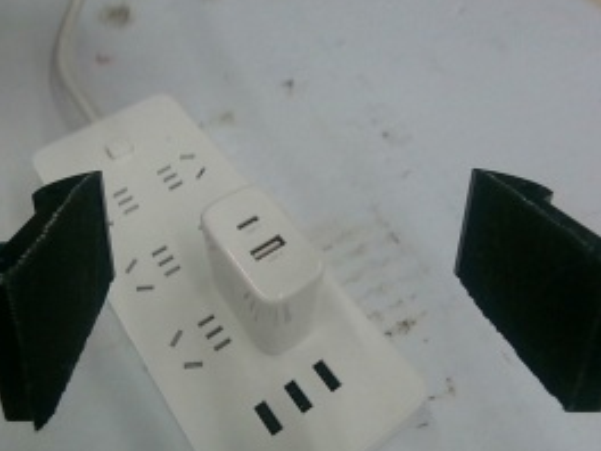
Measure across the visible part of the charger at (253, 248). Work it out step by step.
Real size ≈ 5.9 cm
Edges: (220, 198), (307, 329)
Size in pixels = √((307 - 220)² + (329 - 198)²) = 157 px
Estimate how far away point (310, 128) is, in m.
0.309
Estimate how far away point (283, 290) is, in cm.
16.1
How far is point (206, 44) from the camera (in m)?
0.362
